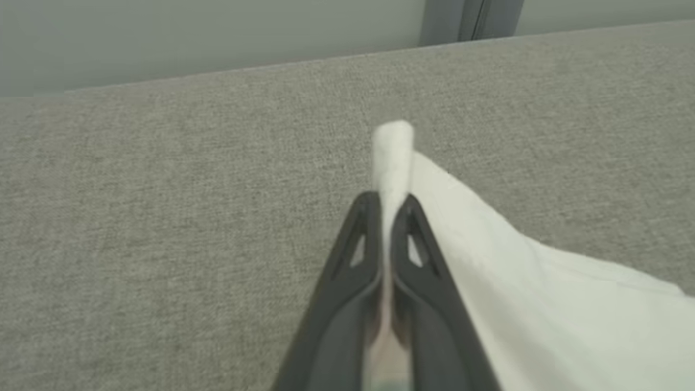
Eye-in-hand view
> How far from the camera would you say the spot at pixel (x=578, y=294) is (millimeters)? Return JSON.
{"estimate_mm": 128}
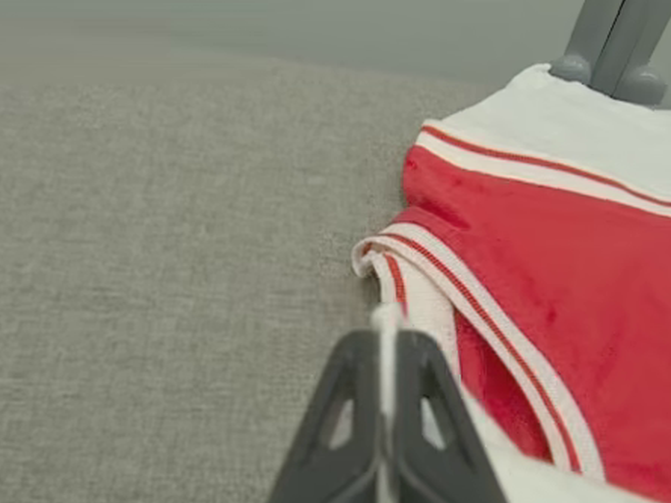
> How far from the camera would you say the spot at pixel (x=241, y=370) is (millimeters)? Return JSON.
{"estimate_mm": 194}
